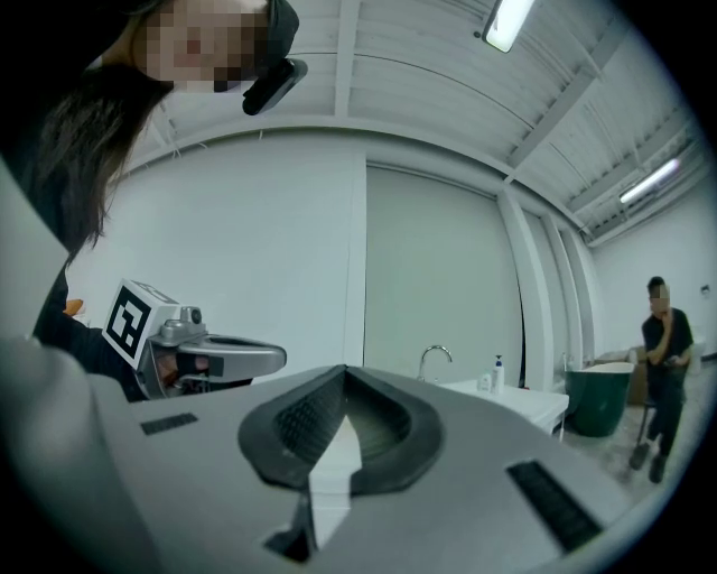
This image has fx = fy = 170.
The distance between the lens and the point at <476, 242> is 122.2cm.
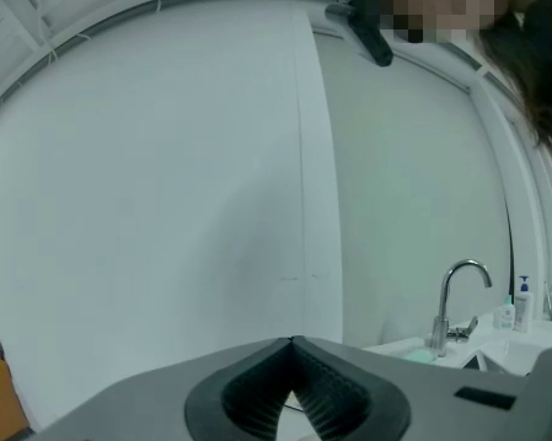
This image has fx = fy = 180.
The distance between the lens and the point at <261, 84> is 56.6cm.
